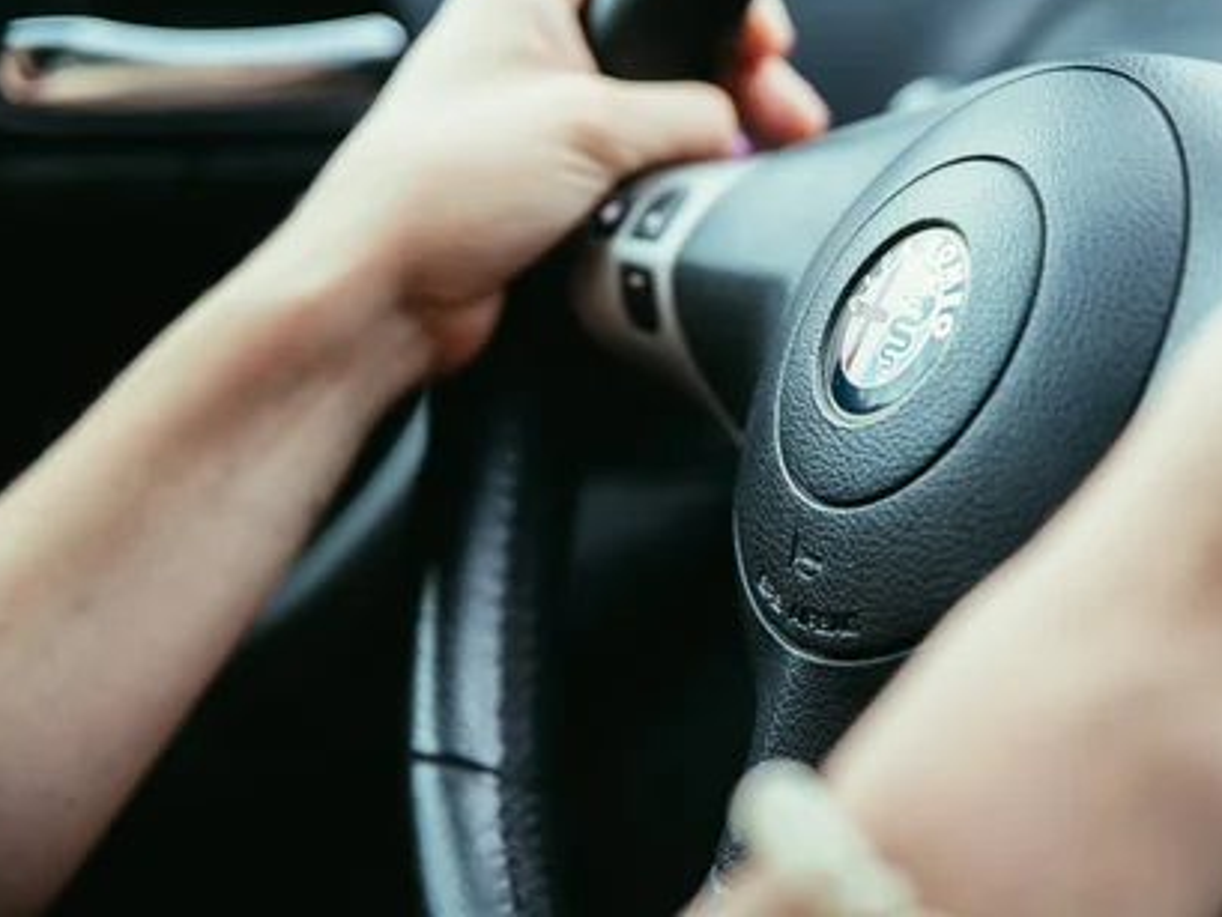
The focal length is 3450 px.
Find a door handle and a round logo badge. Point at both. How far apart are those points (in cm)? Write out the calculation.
Door handle: pixel (192, 64), depth: about 102.4 cm
Round logo badge: pixel (897, 321), depth: about 64.0 cm
Offset in the image plane: about 21.9 cm
Depth offset = 102.4 - 64.0 = 38.4 cm
Total distance = sqrt(offset in the image plane^2 + depth offset^2) = sqrt(21.9^2 + 38.4^2) = 44.2 cm
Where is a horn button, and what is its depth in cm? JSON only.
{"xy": [957, 356], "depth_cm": 62.2}
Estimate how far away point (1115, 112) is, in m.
0.632
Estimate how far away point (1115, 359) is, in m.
0.596
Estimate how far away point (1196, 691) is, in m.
0.488
